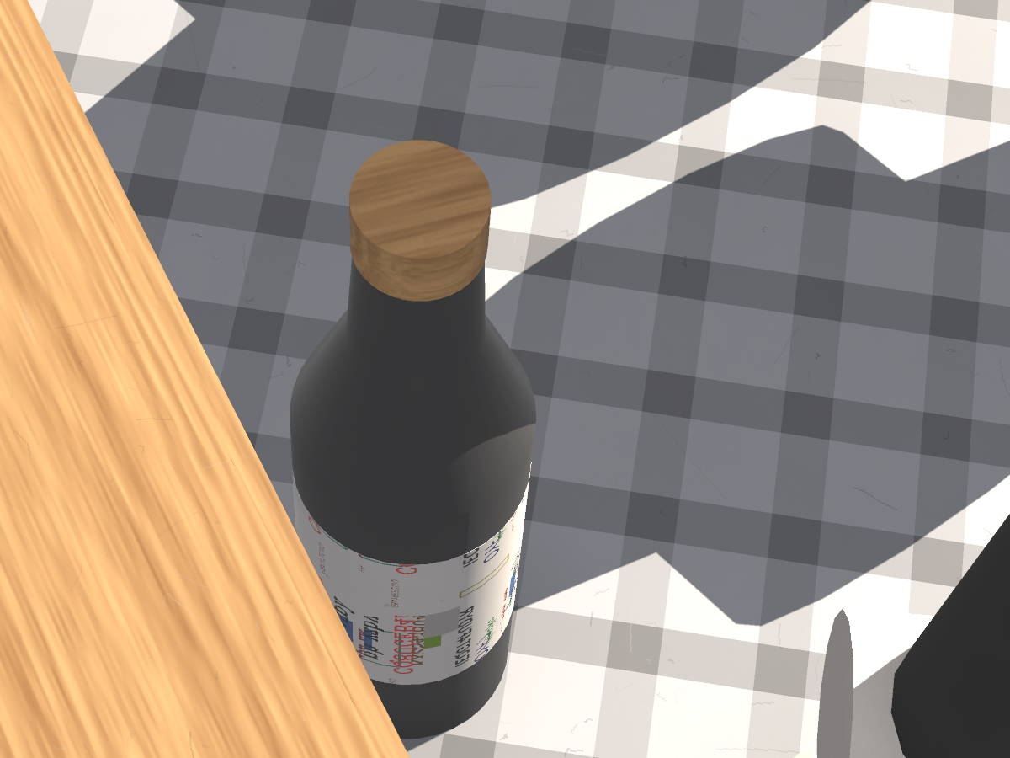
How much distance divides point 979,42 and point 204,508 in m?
0.518

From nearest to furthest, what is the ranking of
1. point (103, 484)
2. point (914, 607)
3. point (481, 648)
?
point (103, 484) < point (481, 648) < point (914, 607)

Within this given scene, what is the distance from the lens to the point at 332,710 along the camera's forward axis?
37.5cm

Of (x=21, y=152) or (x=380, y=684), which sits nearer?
(x=21, y=152)

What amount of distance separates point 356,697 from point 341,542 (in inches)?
9.36

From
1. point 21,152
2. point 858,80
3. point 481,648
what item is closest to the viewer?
point 21,152

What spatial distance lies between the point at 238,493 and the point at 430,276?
14.1cm

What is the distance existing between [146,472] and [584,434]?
37.9 centimetres

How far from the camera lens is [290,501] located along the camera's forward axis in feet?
2.454

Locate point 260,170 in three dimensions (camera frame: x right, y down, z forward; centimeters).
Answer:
(-7.9, -6.7, 80.7)

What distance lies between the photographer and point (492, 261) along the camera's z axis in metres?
0.794

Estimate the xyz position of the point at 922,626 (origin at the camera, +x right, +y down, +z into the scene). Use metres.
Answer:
(0.099, 0.058, 0.590)

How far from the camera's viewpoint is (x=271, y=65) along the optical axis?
2.716ft

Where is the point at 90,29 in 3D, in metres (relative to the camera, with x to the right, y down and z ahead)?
(-0.138, -0.116, 0.832)

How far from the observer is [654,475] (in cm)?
75.8

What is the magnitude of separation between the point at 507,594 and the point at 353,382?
114 millimetres

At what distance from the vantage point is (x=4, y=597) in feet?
1.253

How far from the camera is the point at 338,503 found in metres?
0.596

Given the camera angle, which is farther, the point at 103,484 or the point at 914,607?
the point at 914,607

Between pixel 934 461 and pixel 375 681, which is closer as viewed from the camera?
pixel 375 681

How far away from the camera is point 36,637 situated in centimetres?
37.9

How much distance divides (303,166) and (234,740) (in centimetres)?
45.4

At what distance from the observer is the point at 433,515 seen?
1.941 ft
